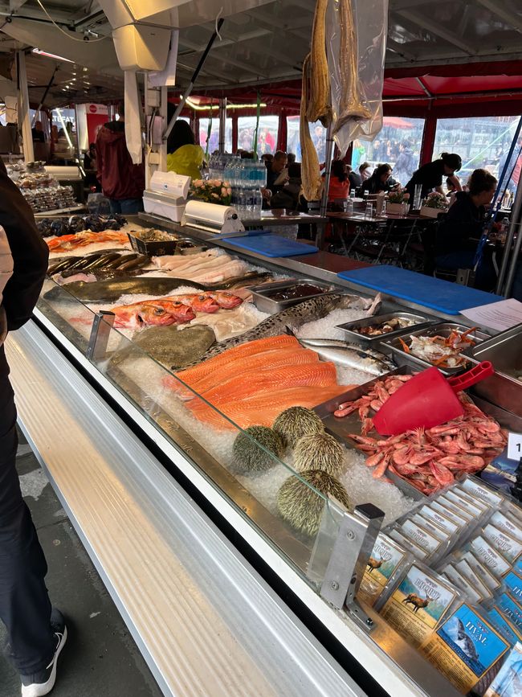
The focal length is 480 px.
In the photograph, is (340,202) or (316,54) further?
(340,202)

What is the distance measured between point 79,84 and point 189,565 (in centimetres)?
1460

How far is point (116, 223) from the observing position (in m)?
5.04

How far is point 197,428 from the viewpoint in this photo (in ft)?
5.45

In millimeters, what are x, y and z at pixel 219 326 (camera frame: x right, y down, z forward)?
(-235, -123, 2734)

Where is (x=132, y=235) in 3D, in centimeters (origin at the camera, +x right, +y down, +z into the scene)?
(-116, -102, 434)

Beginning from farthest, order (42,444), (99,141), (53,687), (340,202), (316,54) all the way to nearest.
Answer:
(340,202) → (99,141) → (316,54) → (42,444) → (53,687)

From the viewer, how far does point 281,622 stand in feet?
4.09

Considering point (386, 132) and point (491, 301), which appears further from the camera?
point (386, 132)

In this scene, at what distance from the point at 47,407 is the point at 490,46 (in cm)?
586

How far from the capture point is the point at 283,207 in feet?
26.1

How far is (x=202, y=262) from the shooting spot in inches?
151

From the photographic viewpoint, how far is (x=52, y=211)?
5.74 m

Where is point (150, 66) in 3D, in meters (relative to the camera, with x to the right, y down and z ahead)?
(-1.01, -2.57, 4.39)

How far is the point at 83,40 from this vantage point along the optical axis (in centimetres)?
667

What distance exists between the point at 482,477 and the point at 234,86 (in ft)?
30.4

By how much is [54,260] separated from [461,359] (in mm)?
2997

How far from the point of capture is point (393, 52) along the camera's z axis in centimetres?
605

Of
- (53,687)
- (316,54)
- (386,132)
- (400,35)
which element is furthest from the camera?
(386,132)

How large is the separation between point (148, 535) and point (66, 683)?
2.19ft

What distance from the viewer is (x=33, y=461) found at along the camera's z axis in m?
3.00

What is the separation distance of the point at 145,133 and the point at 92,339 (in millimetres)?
3737

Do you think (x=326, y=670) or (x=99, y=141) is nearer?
(x=326, y=670)
